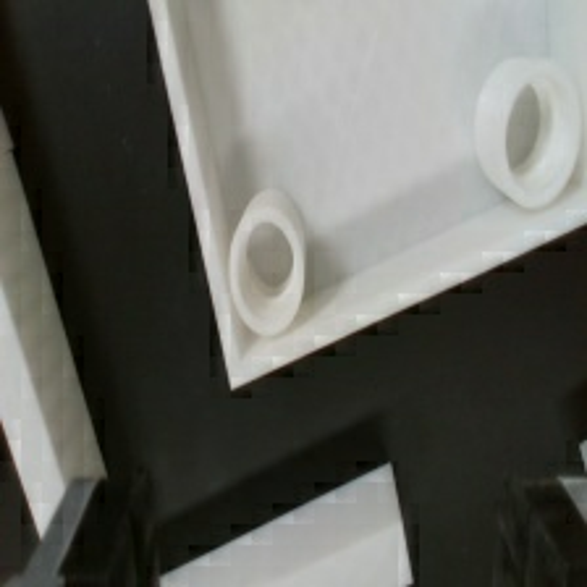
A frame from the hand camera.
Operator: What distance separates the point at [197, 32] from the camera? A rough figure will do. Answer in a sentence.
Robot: It's roughly 19 centimeters from the lens.
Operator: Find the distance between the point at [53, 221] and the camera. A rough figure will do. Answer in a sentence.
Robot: It's about 21 centimeters away.
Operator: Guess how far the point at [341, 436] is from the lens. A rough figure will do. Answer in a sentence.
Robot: It's about 22 centimeters away.
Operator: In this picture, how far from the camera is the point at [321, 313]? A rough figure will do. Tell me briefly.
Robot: Around 19 centimeters.
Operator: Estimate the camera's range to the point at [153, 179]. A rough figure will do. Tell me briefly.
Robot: Around 20 centimeters.
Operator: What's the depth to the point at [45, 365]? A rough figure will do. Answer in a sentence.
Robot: It's 20 centimeters away.
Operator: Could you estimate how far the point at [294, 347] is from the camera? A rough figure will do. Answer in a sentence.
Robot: Its depth is about 18 centimeters.
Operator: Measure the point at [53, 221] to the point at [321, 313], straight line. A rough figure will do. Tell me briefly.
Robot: About 14 centimeters.
